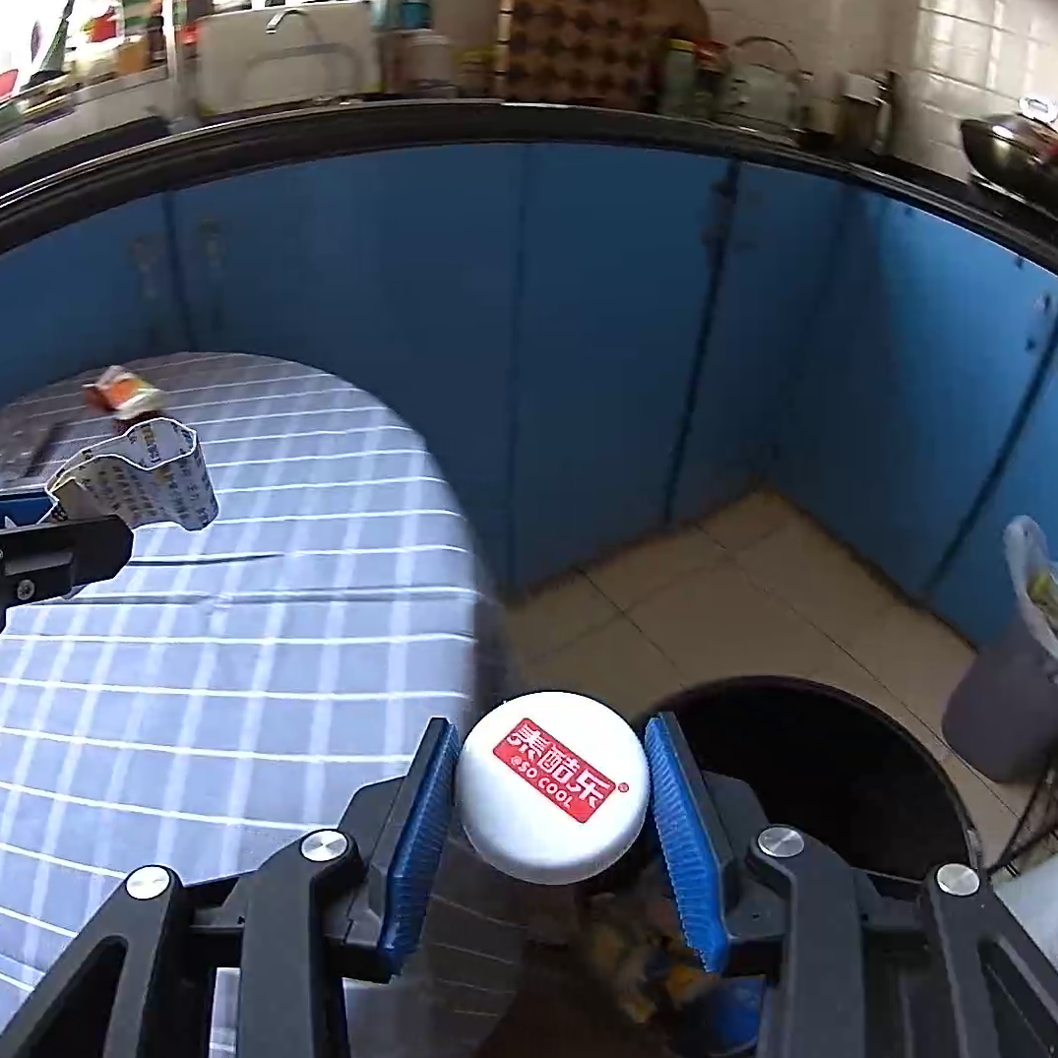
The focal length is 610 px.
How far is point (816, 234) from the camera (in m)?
0.894
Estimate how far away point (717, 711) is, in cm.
31.9
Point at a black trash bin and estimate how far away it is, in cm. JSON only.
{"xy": [878, 746], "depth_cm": 30.3}
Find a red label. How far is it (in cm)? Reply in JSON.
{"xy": [553, 790], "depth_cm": 11.2}
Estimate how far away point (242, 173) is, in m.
0.397
